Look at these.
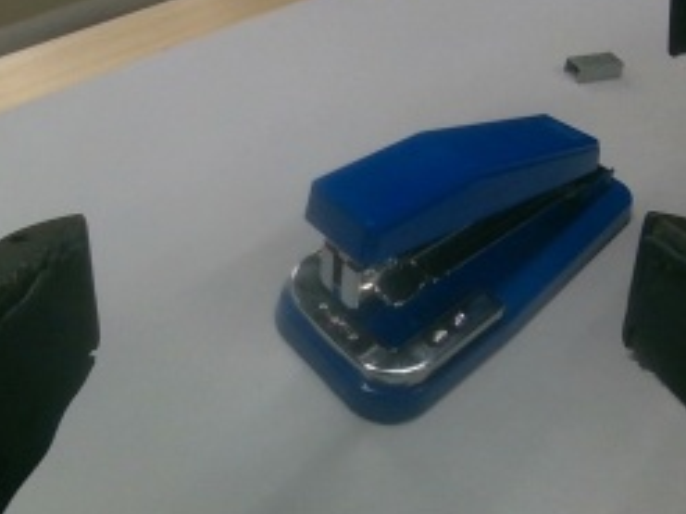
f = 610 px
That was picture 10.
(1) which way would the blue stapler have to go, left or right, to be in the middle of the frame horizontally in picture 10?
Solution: left
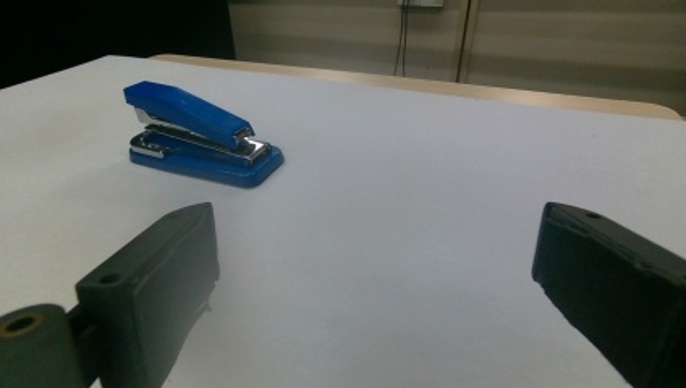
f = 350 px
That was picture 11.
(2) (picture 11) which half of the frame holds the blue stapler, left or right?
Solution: left
